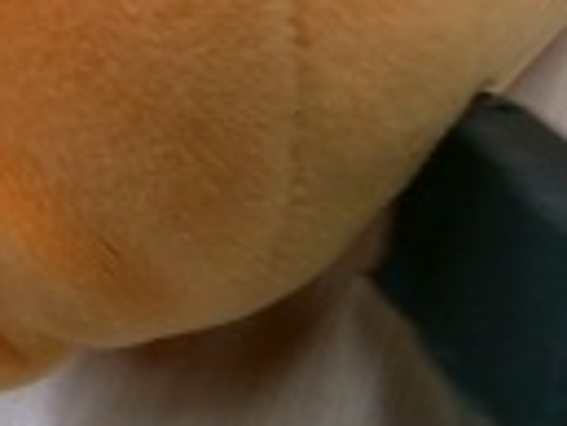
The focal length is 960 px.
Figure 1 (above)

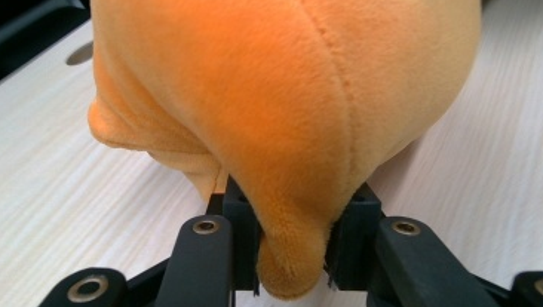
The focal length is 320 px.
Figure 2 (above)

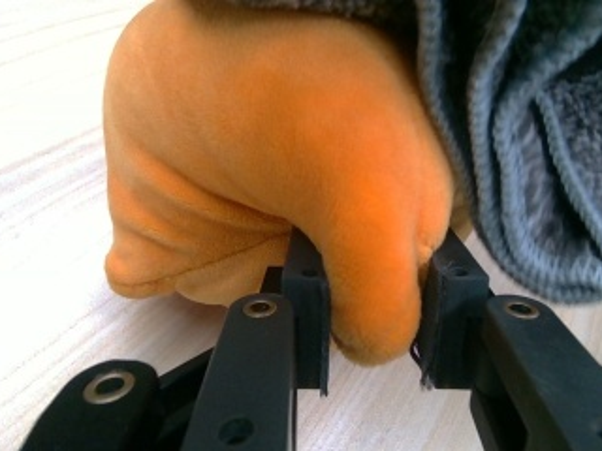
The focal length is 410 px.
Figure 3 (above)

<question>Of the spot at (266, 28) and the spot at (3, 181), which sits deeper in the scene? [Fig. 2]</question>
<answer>The spot at (3, 181).</answer>
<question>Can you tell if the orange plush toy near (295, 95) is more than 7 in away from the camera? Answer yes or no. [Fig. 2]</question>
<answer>No.</answer>
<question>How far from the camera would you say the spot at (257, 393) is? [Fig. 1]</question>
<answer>4.8 in.</answer>
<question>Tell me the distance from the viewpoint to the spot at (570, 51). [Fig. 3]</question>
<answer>2.9 in.</answer>
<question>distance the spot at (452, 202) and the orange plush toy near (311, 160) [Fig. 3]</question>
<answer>1.3 in.</answer>
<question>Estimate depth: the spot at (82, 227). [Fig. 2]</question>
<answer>6.7 in.</answer>
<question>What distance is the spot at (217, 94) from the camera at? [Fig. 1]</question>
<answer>2.7 in.</answer>
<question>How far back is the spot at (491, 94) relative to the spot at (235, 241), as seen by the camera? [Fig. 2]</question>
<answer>3.2 in.</answer>
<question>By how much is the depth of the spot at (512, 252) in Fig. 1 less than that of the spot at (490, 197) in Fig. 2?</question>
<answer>1.9 in.</answer>
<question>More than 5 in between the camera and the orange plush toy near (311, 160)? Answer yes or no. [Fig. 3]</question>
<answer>No.</answer>
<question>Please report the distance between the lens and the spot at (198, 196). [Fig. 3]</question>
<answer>3.6 in.</answer>
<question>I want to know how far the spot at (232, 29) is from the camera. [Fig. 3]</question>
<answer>2.8 in.</answer>
